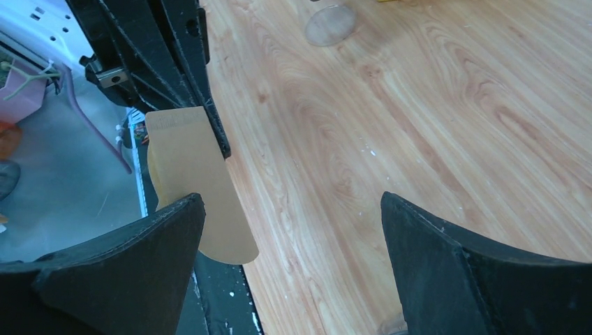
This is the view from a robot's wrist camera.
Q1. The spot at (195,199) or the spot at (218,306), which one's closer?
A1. spot at (195,199)

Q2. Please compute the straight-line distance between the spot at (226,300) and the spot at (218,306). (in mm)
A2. 12

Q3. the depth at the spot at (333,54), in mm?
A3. 459

